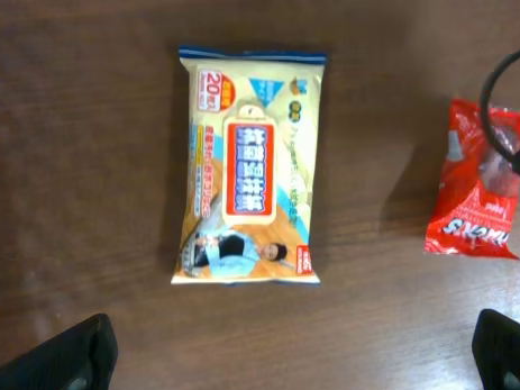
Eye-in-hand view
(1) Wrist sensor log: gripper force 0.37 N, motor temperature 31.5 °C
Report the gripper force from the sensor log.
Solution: 0.37 N
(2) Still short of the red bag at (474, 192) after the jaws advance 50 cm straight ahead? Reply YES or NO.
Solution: NO.
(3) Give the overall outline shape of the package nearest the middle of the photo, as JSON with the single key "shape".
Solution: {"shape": "rectangle"}
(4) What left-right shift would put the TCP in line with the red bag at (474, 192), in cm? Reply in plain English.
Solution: Probably 16.8 cm to the right.
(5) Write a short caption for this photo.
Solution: Two packages on a wooden surface
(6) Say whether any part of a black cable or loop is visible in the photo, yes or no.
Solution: Yes
